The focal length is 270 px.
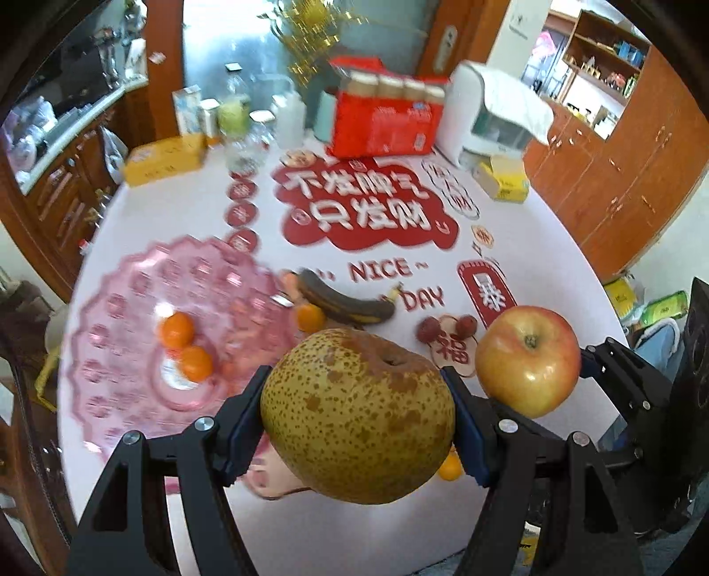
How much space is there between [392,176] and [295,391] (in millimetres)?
549

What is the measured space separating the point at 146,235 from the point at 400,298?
1.374 ft

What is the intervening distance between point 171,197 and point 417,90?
551mm

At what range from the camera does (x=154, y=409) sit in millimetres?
224

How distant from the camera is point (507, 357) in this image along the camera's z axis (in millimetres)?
119

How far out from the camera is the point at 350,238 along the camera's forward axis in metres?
0.41

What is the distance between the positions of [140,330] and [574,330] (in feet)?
2.35

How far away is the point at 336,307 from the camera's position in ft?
0.99

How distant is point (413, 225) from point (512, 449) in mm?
435

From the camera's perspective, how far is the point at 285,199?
43.3cm

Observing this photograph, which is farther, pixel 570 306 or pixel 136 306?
pixel 570 306

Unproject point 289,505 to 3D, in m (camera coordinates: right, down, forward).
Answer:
(-0.063, 0.205, 0.211)

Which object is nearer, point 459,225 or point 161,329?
point 161,329

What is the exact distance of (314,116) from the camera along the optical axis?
1.875 feet

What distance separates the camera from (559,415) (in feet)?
1.02

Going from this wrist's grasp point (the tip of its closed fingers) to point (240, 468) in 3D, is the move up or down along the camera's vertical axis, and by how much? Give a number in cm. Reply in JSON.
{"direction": "down", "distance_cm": 1.7}

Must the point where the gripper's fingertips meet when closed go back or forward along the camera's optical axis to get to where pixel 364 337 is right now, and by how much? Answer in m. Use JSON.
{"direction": "back", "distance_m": 0.037}

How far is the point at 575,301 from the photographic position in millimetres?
453

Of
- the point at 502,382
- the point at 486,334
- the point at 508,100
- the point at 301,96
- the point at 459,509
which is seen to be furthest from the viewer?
the point at 301,96

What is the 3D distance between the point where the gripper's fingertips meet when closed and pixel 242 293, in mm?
196

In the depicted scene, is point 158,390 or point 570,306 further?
point 570,306

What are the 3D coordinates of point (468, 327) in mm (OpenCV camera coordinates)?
(152, 36, 337)

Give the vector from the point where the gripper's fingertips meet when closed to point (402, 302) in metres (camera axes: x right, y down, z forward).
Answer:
(0.067, -0.032, 0.234)

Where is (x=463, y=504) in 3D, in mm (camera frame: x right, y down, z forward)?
(129, 237, 233)

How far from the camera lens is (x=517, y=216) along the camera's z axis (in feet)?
1.86

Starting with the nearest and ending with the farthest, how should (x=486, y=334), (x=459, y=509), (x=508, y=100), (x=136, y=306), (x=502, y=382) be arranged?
(x=502, y=382)
(x=486, y=334)
(x=459, y=509)
(x=136, y=306)
(x=508, y=100)

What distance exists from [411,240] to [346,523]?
1.342ft
